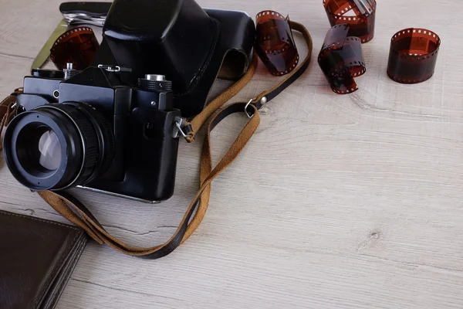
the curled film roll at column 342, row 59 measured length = 6 centimeters.
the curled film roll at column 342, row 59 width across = 4 centimeters.
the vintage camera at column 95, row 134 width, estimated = 13 centimeters.
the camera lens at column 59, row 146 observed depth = 60 centimeters.
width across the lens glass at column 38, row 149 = 4 centimeters.
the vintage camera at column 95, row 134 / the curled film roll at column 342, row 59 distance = 22 centimeters.
